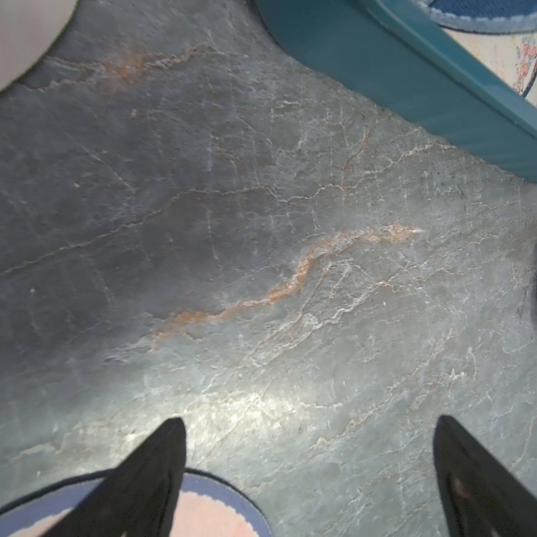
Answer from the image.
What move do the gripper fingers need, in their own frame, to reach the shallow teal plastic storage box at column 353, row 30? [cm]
The move that takes the tool tip to the shallow teal plastic storage box at column 353, row 30, in its own frame, is 1.9 centimeters to the right, 11.0 centimeters up and 7.1 centimeters forward.

